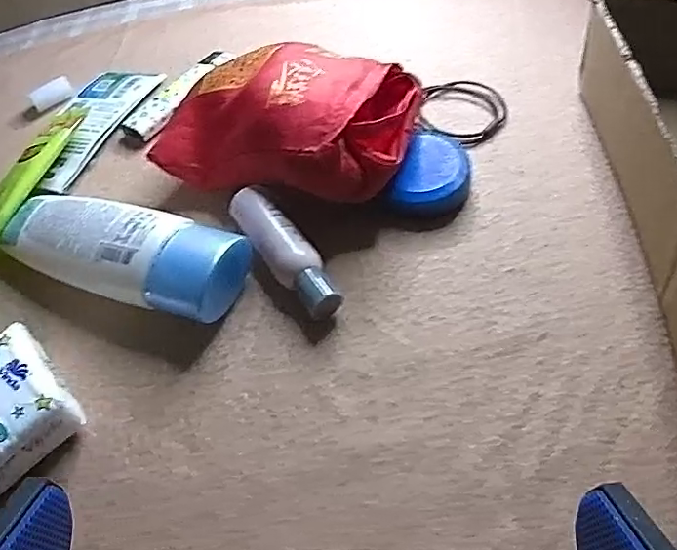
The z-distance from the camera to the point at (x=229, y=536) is 20 cm.
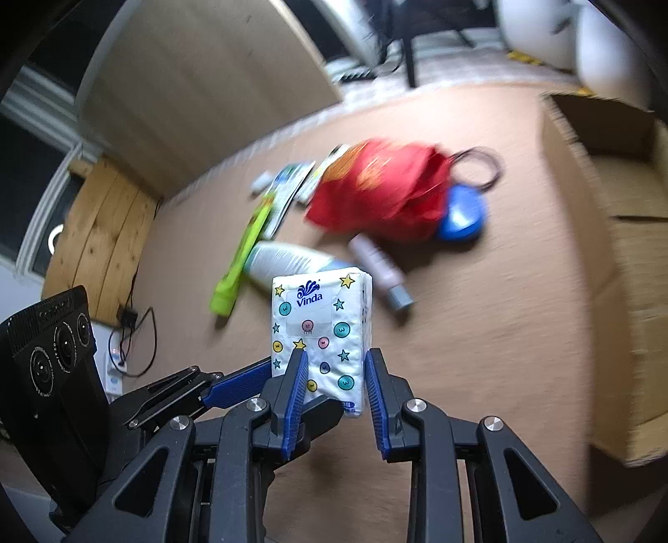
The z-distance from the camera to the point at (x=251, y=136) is 40 cm.
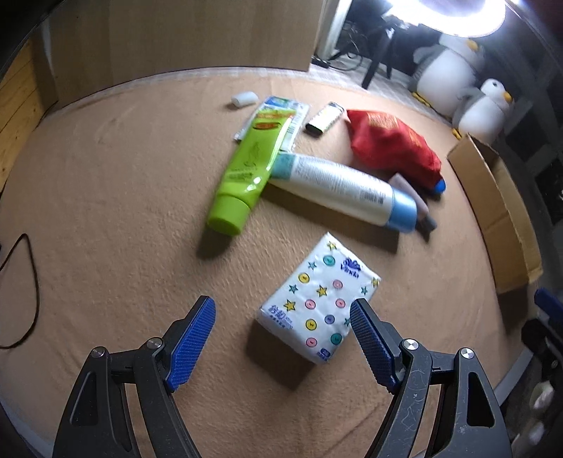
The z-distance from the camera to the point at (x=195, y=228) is 16 cm.
